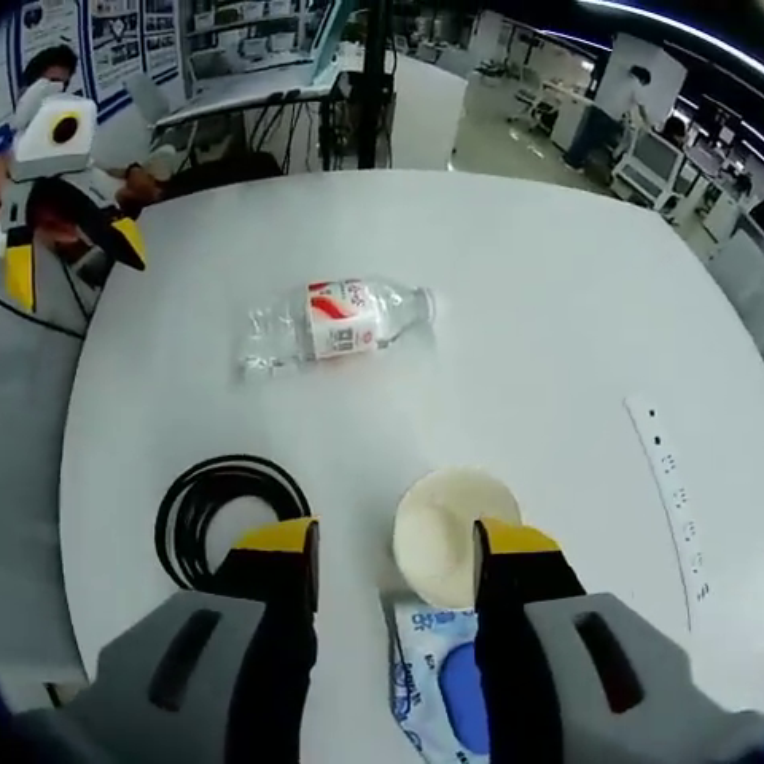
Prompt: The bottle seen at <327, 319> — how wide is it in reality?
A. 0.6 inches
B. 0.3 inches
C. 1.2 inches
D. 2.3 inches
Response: D. 2.3 inches

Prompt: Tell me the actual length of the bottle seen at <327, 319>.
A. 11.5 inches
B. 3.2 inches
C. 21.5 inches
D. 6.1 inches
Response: D. 6.1 inches

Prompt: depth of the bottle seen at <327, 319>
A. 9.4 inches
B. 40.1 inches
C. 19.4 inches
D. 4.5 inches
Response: A. 9.4 inches

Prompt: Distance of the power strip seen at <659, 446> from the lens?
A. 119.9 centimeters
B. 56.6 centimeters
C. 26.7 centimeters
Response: C. 26.7 centimeters

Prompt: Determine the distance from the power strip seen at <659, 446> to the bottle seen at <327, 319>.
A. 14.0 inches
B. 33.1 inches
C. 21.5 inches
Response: A. 14.0 inches

